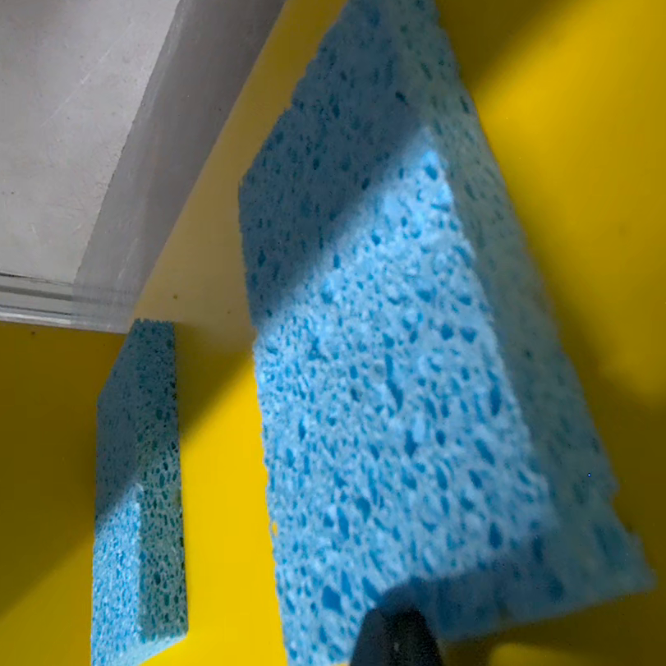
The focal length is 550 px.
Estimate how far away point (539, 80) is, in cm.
9.1
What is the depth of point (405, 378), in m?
0.091
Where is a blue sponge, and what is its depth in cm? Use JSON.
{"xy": [443, 481], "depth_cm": 8.3}
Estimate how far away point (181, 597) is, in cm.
19.5
